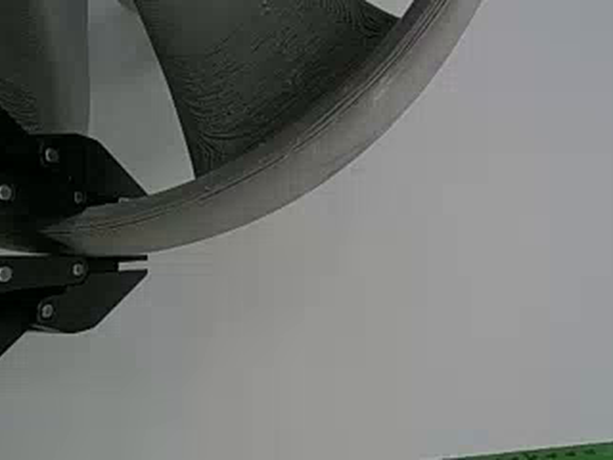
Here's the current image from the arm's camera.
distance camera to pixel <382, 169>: 24.6 cm
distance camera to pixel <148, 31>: 14.4 cm
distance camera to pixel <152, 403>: 25.7 cm
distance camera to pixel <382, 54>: 10.9 cm
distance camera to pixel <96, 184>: 12.0 cm
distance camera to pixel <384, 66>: 10.8 cm
